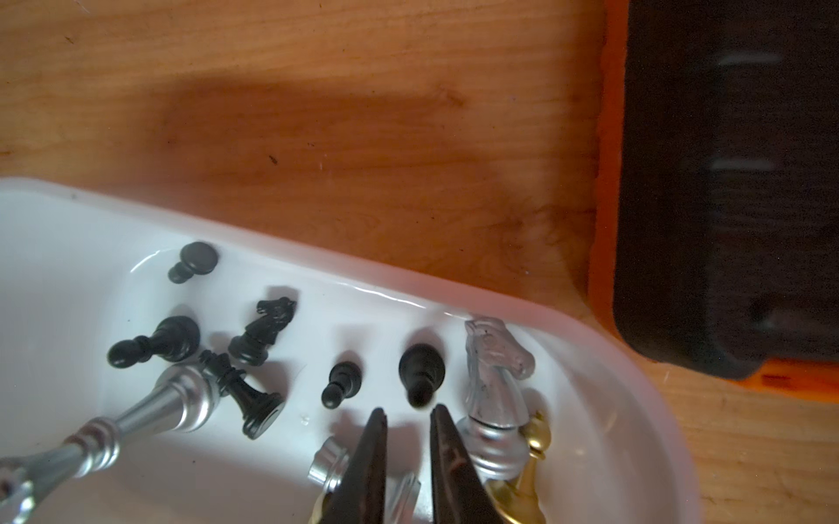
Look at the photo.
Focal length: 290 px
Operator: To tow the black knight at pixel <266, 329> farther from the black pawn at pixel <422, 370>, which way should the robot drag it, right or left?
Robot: left
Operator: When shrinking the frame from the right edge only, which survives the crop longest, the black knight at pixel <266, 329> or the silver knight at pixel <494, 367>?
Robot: the black knight
